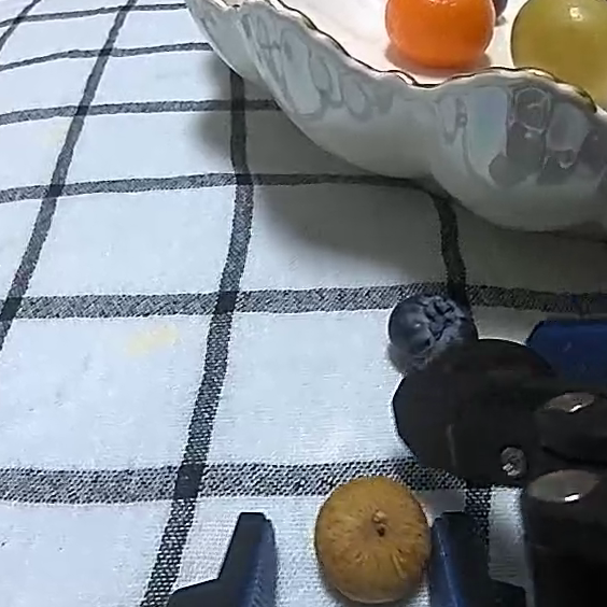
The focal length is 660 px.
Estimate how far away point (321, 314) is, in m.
0.168
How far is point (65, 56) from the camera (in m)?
0.254
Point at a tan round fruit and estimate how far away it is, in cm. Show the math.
Pixel: (372, 533)
Opposite edges: (372, 476), (372, 603)
Size in the image = 603 - 476 = 127 px
Real size ≈ 2.3 cm
Depth = focal length × real size / size in the image = 660 × 2.3 / 127 = 12.0 cm
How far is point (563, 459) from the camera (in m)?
0.074
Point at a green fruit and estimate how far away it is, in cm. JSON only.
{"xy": [570, 32], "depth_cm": 20.0}
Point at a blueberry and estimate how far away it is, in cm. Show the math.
Pixel: (426, 324)
Opposite edges: (391, 344), (464, 306)
Size in the image = √((464 - 391)² + (344 - 306)²) = 82 px
Real size ≈ 2.0 cm
Depth = focal length × real size / size in the image = 660 × 2.0 / 82 = 16.1 cm
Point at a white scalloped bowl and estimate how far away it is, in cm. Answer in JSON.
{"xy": [559, 149], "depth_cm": 12.7}
